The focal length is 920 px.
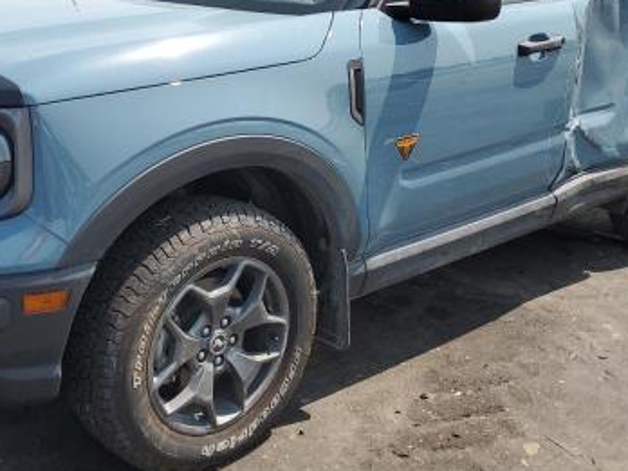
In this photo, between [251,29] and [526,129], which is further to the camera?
[526,129]

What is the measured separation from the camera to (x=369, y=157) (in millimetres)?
3016

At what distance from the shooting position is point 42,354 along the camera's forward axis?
2388mm

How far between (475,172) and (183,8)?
1.24 meters

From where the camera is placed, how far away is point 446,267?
4636 mm

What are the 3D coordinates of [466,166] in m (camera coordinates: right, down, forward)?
(0.55, -0.25, 3.41)

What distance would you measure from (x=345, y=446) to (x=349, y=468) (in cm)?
12

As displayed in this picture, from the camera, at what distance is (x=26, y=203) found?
2.25 metres

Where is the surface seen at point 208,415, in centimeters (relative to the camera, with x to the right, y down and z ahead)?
(-33, 55, 287)

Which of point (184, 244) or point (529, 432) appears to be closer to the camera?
point (184, 244)

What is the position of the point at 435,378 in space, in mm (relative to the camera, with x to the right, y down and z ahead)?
(457, 536, 3582)

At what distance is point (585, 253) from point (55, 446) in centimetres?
306

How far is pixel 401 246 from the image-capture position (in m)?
3.32

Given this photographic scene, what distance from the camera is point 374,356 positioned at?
3.73 metres

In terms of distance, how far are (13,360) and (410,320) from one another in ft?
6.80

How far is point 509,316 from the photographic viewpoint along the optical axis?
4149mm

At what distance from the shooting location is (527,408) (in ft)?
11.2

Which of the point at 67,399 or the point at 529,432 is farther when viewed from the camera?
the point at 529,432

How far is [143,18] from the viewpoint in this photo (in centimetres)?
279

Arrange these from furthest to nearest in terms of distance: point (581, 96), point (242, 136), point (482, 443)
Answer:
point (581, 96) → point (482, 443) → point (242, 136)

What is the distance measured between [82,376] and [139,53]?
2.97 feet

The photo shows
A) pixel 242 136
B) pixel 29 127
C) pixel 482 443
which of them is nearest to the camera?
pixel 29 127

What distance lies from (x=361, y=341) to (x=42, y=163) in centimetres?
192
